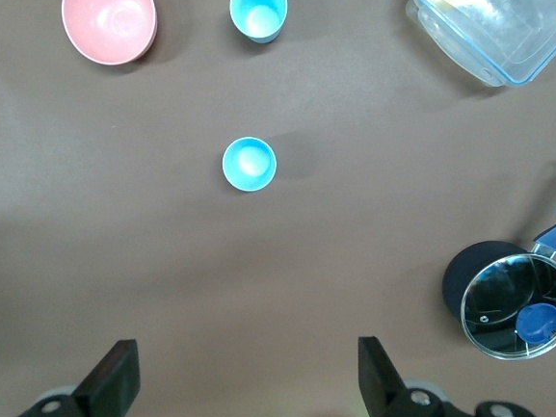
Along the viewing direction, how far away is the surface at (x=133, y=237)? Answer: roughly 64.4 centimetres
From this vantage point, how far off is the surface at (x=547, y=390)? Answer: roughly 67.9 centimetres
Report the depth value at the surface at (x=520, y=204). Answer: roughly 61.1 centimetres
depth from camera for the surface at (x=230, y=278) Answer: roughly 65.4 centimetres
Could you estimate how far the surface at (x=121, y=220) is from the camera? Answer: roughly 63.8 centimetres
